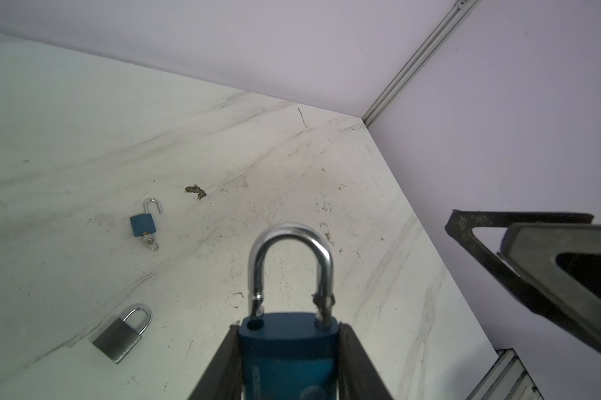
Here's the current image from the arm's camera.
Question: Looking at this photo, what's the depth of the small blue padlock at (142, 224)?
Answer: 30.8 cm

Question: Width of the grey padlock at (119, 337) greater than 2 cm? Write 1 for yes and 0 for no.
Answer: 1

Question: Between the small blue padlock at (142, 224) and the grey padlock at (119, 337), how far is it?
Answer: 12.4 cm

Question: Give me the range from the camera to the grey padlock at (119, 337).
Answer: 24.2 cm

